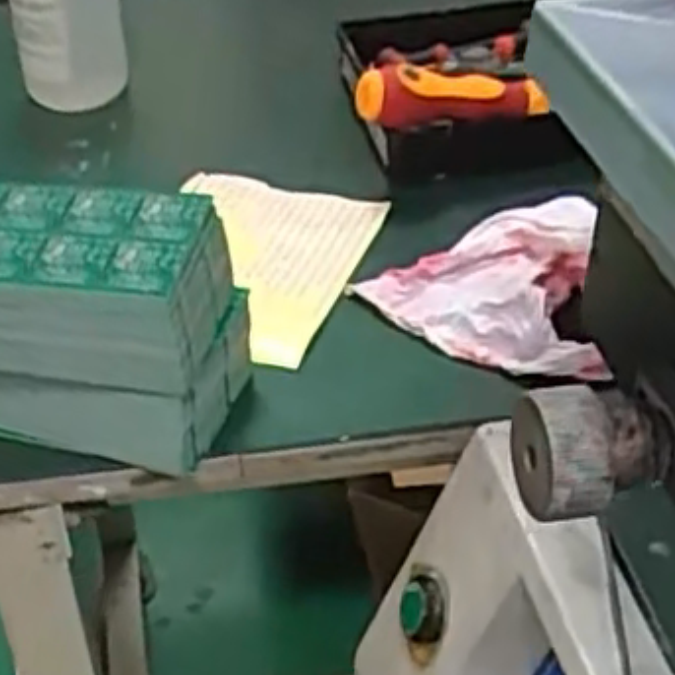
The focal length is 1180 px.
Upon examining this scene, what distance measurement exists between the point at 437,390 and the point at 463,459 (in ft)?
0.154

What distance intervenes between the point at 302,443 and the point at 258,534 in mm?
1082

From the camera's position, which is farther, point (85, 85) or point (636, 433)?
point (85, 85)

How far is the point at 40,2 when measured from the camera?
0.777 metres

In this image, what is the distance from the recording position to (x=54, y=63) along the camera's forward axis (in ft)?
2.655

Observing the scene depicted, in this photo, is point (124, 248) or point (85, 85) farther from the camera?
point (85, 85)

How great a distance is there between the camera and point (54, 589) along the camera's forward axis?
0.568 m

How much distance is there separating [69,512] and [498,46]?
0.449m

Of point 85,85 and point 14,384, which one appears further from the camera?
point 85,85

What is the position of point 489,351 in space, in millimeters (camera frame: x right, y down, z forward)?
(74, 8, 598)

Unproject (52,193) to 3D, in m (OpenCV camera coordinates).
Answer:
(-0.129, -0.065, 0.536)

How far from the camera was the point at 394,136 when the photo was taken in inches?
28.88

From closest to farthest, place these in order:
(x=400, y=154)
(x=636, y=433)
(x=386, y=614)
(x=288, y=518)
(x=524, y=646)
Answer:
(x=636, y=433) < (x=524, y=646) < (x=386, y=614) < (x=400, y=154) < (x=288, y=518)

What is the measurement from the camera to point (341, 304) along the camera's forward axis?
24.91 inches

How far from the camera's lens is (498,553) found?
1.682 feet

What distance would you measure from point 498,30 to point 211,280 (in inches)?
15.28

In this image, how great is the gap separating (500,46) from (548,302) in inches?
10.83

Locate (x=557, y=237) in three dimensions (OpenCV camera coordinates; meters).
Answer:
(0.111, -0.049, 0.629)

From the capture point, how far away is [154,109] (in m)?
1.217

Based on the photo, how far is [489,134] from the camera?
73.1cm

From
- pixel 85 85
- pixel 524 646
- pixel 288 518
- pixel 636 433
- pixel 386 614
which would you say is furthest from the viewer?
pixel 288 518

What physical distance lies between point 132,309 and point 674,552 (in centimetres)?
23.6

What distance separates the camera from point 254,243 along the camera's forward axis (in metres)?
0.749
